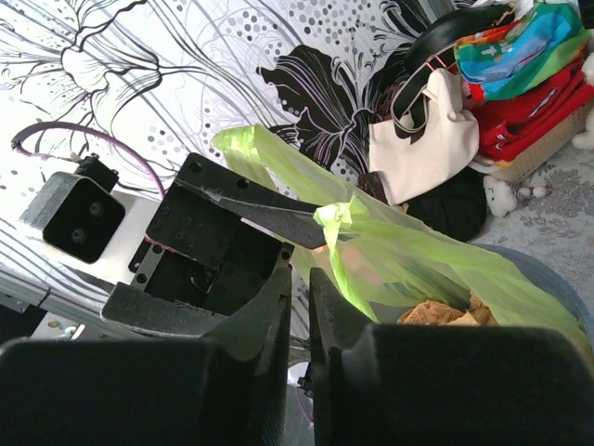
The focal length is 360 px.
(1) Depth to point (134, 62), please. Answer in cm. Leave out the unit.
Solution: 65.6
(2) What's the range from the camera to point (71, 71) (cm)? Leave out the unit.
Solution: 62.4
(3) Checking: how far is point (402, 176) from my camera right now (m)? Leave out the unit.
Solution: 0.817
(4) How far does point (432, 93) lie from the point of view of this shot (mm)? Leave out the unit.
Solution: 715
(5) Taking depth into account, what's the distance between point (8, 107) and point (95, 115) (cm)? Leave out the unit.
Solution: 12.9
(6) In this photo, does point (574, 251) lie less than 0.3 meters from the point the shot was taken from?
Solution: No
